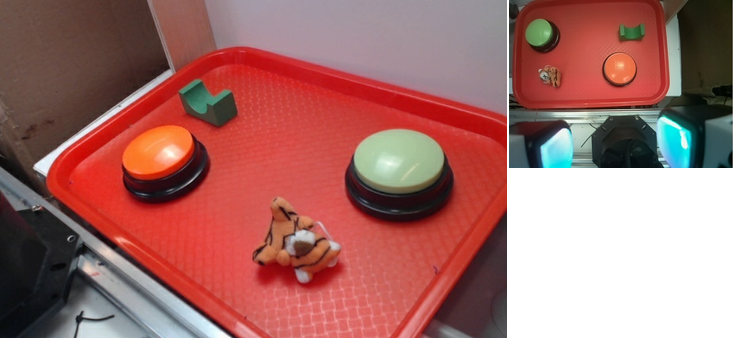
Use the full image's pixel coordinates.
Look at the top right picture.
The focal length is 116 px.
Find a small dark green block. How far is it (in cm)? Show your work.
Location: (632, 31)
Endpoints: (619, 32), (644, 32)
Size in pixels = 644 - 619 = 25 px
Physical size ≈ 6.7 cm
Depth = focal length × physical size / size in pixels = 116 × 6.7 / 25 = 31.1 cm
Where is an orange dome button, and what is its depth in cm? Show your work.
Location: (620, 68)
Endpoints: (619, 52), (619, 86)
Size in pixels = 86 - 52 = 34 px
Physical size ≈ 8.9 cm
Depth = focal length × physical size / size in pixels = 116 × 8.9 / 34 = 30.4 cm
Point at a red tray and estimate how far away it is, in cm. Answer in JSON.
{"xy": [589, 98], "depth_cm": 31.7}
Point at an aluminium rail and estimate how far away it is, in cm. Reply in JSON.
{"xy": [579, 113], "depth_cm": 31.6}
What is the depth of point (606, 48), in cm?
32.1
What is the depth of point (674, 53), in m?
0.32
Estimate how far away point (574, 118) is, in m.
0.32
